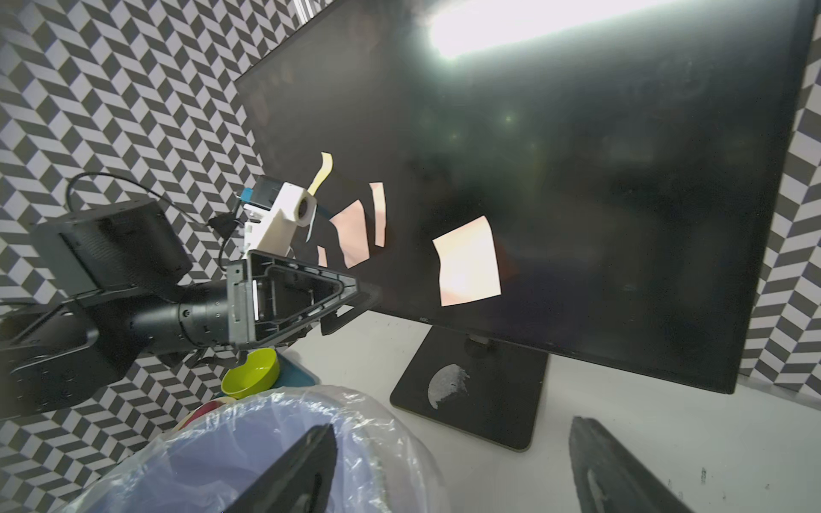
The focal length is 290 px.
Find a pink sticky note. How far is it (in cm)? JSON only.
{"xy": [468, 271], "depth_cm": 31.8}
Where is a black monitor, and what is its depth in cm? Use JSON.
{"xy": [597, 127], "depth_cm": 20.6}
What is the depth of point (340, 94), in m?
0.332
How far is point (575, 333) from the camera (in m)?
0.271
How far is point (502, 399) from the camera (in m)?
0.452
